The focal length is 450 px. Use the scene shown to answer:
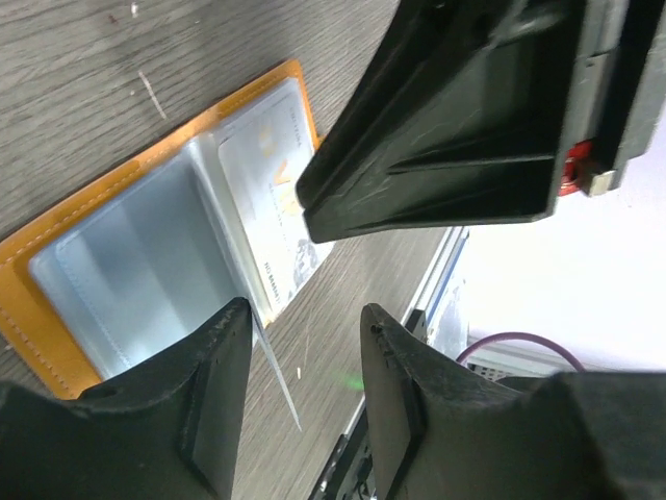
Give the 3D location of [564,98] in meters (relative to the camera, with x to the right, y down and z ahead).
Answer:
(0.062, -0.040, 0.122)

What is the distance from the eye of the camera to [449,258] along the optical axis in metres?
0.54

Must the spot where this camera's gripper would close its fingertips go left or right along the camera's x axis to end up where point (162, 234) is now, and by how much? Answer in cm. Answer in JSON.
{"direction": "left", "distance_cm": 4.6}

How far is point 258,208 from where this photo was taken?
18.3 centimetres

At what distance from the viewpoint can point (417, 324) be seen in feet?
1.42

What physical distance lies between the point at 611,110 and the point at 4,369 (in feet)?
0.59

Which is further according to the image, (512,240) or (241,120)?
(512,240)

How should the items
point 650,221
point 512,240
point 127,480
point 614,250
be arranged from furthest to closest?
point 512,240
point 614,250
point 650,221
point 127,480

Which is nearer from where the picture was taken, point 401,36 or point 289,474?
point 401,36

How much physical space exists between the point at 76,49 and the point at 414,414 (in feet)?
0.41

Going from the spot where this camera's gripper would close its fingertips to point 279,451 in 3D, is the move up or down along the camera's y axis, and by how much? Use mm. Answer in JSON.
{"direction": "down", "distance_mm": 95}

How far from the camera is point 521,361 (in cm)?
65.9

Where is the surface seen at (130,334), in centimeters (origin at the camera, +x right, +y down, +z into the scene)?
(-6.3, 2.6, 13.7)

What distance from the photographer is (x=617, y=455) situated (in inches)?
1.24

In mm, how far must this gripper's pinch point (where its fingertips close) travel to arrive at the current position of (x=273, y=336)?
86

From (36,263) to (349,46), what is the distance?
8.02 inches

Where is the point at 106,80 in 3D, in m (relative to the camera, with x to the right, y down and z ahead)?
(-0.066, -0.049, 0.127)

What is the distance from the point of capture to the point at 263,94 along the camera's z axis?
0.600 ft

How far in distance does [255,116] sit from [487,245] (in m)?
0.51

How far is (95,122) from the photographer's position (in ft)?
0.41

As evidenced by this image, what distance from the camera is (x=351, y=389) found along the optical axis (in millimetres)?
333

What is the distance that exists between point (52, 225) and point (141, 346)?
0.05 meters

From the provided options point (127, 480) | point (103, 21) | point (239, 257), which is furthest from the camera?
point (239, 257)

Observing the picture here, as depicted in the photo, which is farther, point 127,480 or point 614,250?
point 614,250

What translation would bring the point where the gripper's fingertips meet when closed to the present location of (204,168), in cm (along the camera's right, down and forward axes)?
(-3.6, -4.8, 0.8)

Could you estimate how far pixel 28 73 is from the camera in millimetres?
108

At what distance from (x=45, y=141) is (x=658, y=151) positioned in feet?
1.76
